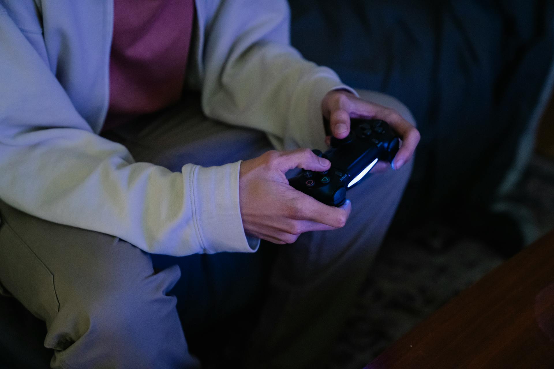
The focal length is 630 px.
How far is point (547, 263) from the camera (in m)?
0.764
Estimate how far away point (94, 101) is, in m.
0.843
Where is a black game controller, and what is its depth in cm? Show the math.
Position in the image: (348, 161)
Opposite edges: (306, 194), (390, 128)
Size in the image = sqrt((390 - 306)**2 + (194 - 128)**2) = 107 px
True size ~ 12.8 cm
Distance = focal length * true size / size in the image = 630 * 12.8 / 107 = 75.4 cm
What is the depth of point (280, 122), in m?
0.913
